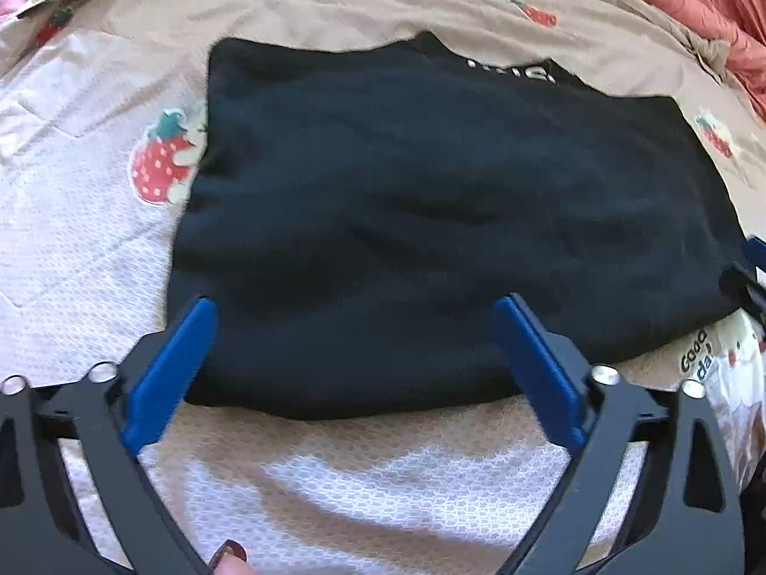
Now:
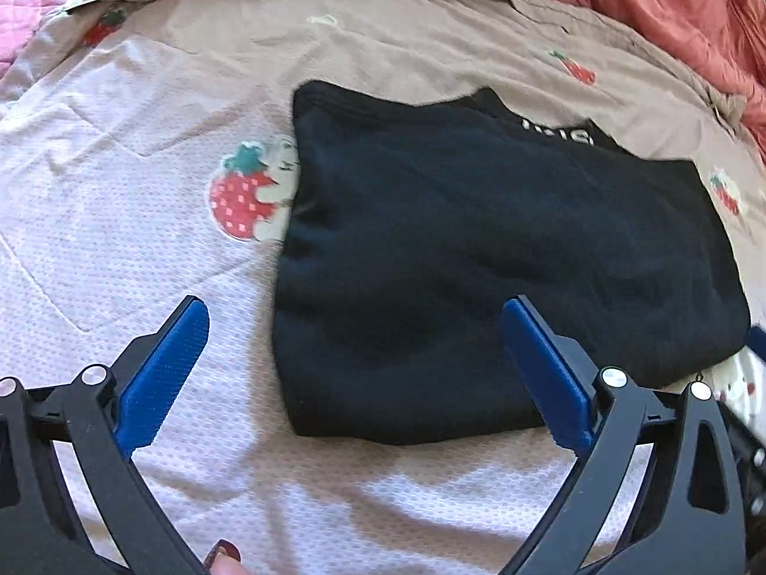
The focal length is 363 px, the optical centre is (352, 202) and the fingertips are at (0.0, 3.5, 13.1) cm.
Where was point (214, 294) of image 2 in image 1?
[126, 259]
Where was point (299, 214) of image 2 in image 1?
[202, 168]
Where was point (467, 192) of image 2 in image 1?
[397, 134]
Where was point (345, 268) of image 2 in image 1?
[244, 218]
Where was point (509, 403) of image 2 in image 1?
[451, 376]
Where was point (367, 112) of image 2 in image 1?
[282, 62]
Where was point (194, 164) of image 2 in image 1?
[121, 138]
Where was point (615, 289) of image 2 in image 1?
[583, 232]
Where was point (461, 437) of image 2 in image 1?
[386, 413]
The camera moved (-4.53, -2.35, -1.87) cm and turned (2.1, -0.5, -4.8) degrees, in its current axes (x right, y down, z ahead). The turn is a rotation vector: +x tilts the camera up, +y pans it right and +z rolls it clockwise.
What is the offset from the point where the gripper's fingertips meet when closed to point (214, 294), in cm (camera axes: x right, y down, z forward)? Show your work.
In image 1: (126, 259)
Lens distortion: too large to triangulate
Depth ≈ 18.2 cm
Right of the camera ≈ -7.5 cm
Down from the camera ≈ 5.0 cm
From the fingertips = (right, down, depth) − fingertips = (-7.5, 5.0, 18.2) − (0.0, 3.5, 13.1) = (-7.5, 1.5, 5.1) cm
Between the fingers? no
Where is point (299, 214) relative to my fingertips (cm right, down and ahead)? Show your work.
In image 1: (202, 168)
Lens distortion: too large to triangulate
Depth ≈ 19.9 cm
Right of the camera = (x − centre x) × depth ÷ focal length = (299 − 352) × 19.9 ÷ 363 = -2.9 cm
Down from the camera = (y − centre y) × depth ÷ focal length = (214 − 202) × 19.9 ÷ 363 = 0.7 cm
From the fingertips = (right, down, depth) − fingertips = (-2.9, 0.7, 19.9) − (0.0, 3.5, 13.1) = (-2.9, -2.8, 6.8) cm
Between the fingers? no
